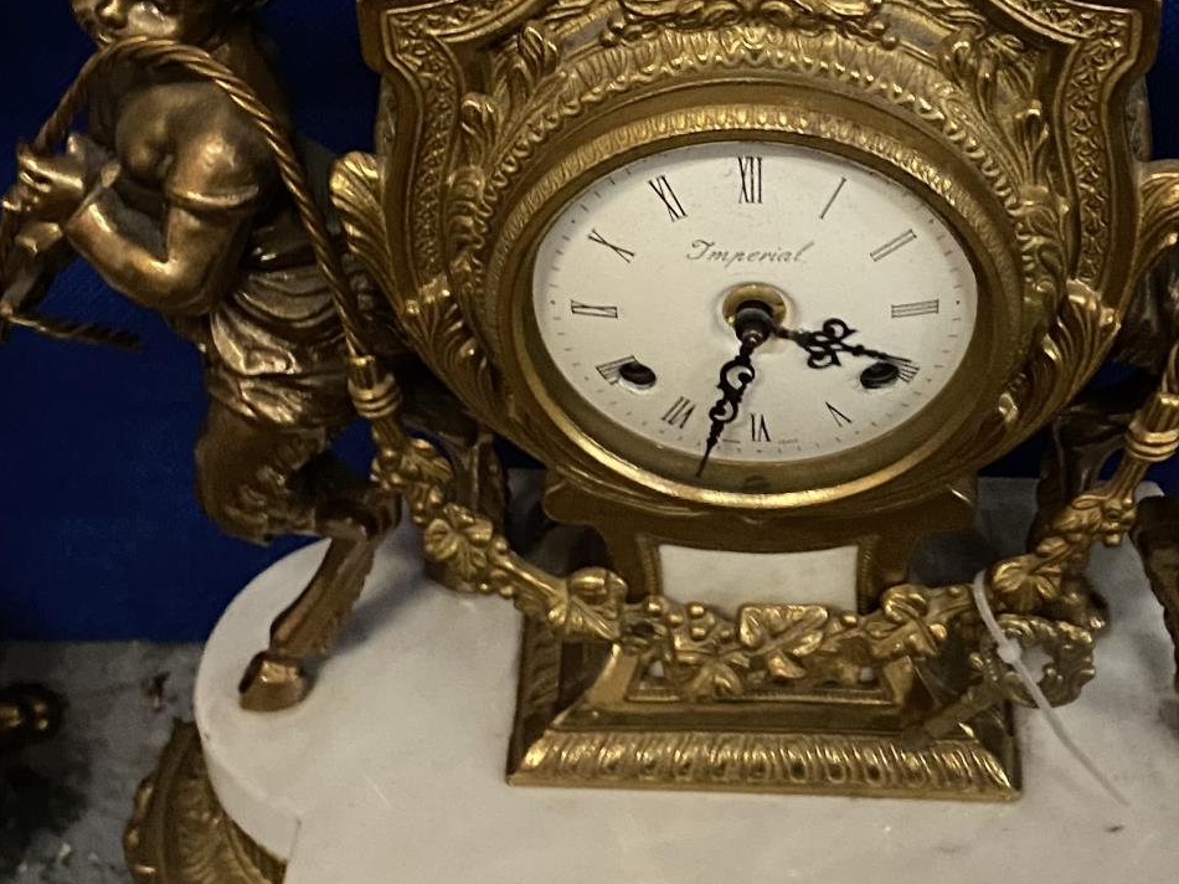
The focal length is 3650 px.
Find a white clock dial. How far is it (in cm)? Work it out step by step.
Pixel: (752, 308)
Edge pixels: (535, 304), (976, 311)
Apparent span = √((976 - 535)² + (311 - 304)²) = 441 px
Real span ≈ 9.2 cm
Depth = focal length · real span / apparent span = 3650 · 9.2 / 441 = 76.1 cm
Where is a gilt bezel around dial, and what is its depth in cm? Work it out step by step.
Pixel: (736, 476)
Edge pixels: (488, 283), (1015, 339)
Apparent span = √((1015 - 488)² + (339 - 283)²) = 530 px
Real span ≈ 11.1 cm
Depth = focal length · real span / apparent span = 3650 · 11.1 / 530 = 76.4 cm
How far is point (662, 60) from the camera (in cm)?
73.5
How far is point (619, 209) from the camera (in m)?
0.752
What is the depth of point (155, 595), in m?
1.052
